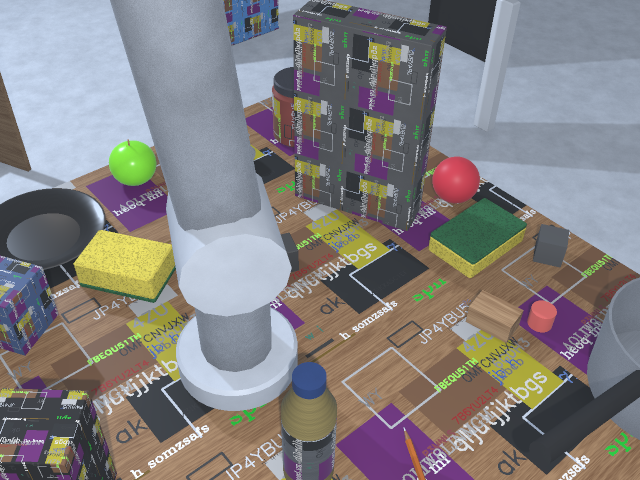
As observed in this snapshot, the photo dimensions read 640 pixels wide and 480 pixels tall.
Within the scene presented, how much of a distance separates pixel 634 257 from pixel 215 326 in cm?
147.3

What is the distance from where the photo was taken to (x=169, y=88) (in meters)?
0.526

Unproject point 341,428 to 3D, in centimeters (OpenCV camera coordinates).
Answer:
(2.3, 19.9, 75.5)

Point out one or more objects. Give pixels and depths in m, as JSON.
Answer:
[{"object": "plate", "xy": [49, 226], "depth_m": 0.977}]

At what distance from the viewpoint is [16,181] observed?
2060 millimetres

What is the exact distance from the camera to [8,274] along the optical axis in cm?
80.0

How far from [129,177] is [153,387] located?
1.149 ft

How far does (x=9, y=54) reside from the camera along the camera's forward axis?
8.554 ft

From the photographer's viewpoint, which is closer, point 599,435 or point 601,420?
point 601,420

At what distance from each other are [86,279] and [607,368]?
0.613 metres

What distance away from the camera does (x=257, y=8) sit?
266.2 centimetres

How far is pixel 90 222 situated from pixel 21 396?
0.398 meters

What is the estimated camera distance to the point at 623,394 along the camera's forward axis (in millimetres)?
668

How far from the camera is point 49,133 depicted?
2.240 m

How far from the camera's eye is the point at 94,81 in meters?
2.476

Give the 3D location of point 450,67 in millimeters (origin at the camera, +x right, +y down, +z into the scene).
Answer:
(472, -623, 2585)

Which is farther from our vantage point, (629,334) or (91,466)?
(629,334)

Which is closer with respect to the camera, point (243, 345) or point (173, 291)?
point (243, 345)
